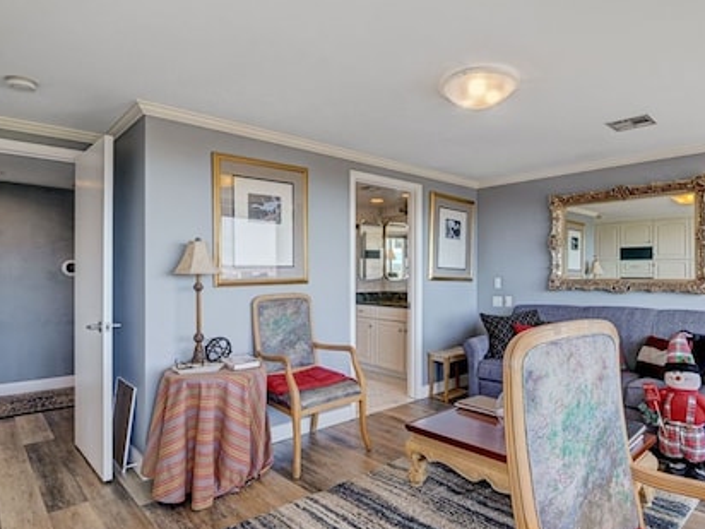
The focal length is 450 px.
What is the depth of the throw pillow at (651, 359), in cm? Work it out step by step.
Opposite edges: (655, 336), (648, 377)
Physical size: about 29.9 cm
Size in pixels = sqrt((655 - 648)^2 + (377 - 336)^2) = 42 px
Depth = focal length * physical size / size in pixels = 450 * 29.9 / 42 = 320.4 cm
